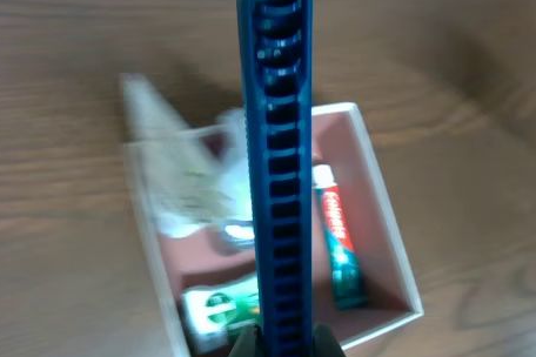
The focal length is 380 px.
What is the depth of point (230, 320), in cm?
32.6
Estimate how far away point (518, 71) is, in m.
0.515
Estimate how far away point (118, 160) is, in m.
0.357
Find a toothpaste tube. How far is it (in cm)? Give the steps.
Pixel: (348, 290)
Edges: (323, 164), (351, 307)
Size in the image = sqrt((351 - 323)^2 + (307 - 164)^2) = 146 px
Real size: about 14.7 cm
Distance from the camera = focal length * real size / size in the image = 380 * 14.7 / 146 = 38.3 cm
